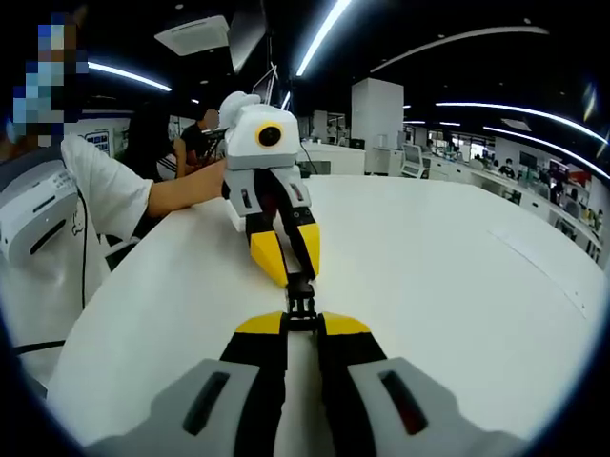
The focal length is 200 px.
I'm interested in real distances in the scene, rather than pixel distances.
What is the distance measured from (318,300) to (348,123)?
5.98 meters

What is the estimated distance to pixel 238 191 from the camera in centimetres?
18.9

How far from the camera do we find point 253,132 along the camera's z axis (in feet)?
0.57

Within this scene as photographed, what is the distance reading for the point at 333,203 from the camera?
0.36 m

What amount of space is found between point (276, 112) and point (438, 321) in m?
0.24

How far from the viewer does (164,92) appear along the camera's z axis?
326.6cm

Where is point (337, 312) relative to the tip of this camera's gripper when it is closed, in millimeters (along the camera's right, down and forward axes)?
(14, 8, 9)

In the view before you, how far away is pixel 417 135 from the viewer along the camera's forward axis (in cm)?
471.0

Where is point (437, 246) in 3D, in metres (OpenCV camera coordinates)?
(0.174, 0.024, 0.219)

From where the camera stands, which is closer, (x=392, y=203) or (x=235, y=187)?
(x=235, y=187)

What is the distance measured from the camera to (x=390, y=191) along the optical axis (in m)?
0.45

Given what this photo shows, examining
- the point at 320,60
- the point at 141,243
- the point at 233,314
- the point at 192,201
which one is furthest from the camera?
the point at 320,60

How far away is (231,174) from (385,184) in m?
0.46

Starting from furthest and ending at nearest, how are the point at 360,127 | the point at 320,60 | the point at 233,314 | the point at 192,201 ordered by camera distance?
the point at 360,127 > the point at 320,60 > the point at 192,201 > the point at 233,314

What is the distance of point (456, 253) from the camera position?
0.20 m

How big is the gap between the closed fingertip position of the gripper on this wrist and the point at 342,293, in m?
0.04

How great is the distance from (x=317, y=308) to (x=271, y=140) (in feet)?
0.53

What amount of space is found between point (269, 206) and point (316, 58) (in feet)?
16.20

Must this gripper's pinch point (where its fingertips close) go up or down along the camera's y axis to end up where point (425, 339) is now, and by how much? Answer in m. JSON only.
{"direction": "down", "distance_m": 0.023}

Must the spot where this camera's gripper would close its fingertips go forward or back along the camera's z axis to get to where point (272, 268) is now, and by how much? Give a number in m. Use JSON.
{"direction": "forward", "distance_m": 0.033}

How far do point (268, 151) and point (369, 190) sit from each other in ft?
1.04

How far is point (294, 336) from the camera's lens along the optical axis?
116mm

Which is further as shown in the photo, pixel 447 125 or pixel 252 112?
pixel 447 125

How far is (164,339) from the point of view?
0.338ft

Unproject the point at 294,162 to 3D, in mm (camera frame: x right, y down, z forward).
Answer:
(-12, -77, 228)

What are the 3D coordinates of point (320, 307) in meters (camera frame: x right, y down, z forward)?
(0.013, 0.060, 0.141)

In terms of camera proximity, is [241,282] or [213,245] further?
[213,245]
